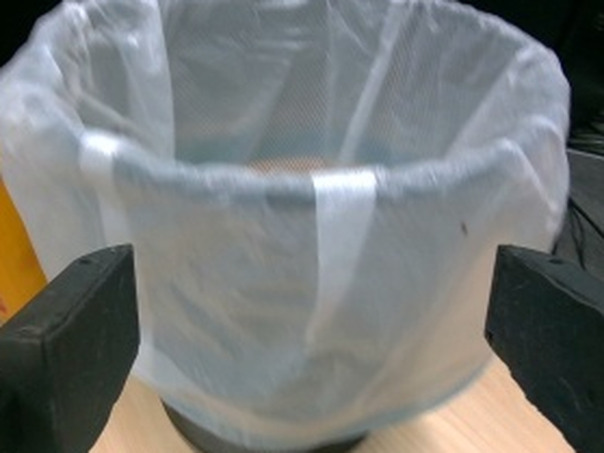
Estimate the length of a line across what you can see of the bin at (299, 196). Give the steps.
Actual size ≈ 20.3 cm
Opposite edges: (27, 221), (561, 221)
Size in pixels = 561 - 27 = 534 px
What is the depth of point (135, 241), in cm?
16.7
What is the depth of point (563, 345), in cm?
7.5
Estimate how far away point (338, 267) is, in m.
0.140
